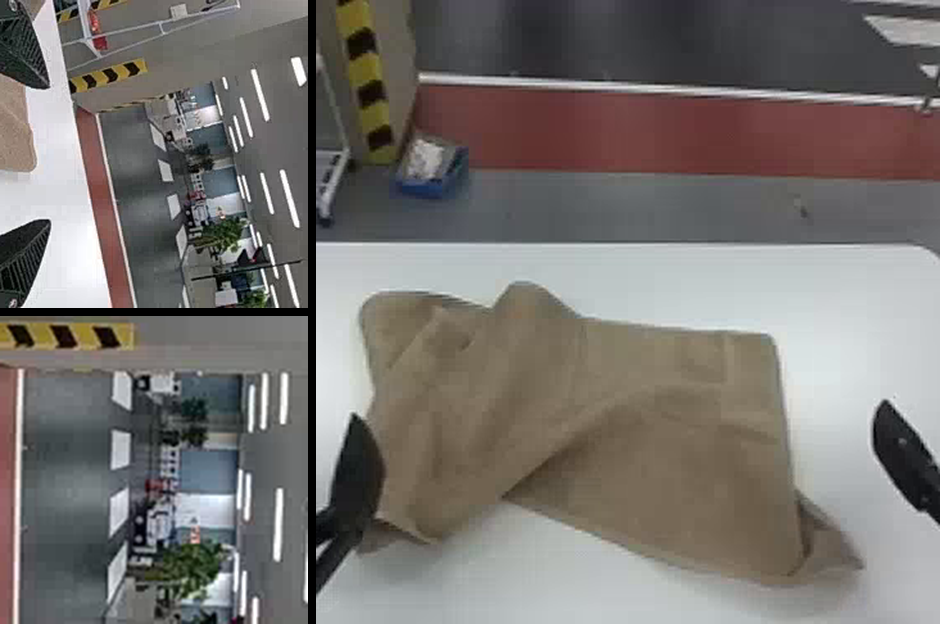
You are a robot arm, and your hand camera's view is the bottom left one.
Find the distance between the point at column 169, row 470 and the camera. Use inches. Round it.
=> I'd estimate 410 inches.
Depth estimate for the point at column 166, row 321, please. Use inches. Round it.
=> 82 inches or so.
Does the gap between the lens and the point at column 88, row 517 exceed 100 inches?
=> Yes.
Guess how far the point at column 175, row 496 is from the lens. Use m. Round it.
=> It's roughly 10.38 metres from the lens.
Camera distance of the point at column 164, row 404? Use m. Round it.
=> The camera is 10.73 metres from the point at column 164, row 404.
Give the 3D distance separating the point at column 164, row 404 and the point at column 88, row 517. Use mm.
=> I get 5808 millimetres.
